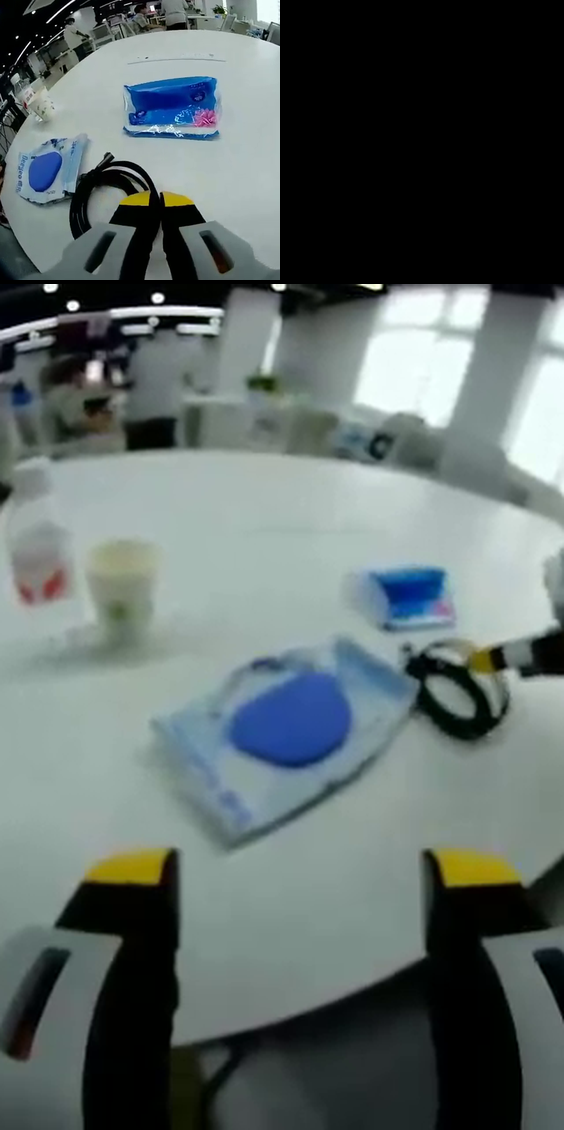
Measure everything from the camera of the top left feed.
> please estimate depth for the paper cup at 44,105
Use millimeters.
259 millimeters
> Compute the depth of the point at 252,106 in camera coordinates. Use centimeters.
14.7 centimeters
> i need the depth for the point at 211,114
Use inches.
6.0 inches
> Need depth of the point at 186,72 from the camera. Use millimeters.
243 millimeters
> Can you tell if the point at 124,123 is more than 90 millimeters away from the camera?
Yes
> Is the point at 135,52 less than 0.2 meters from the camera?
No
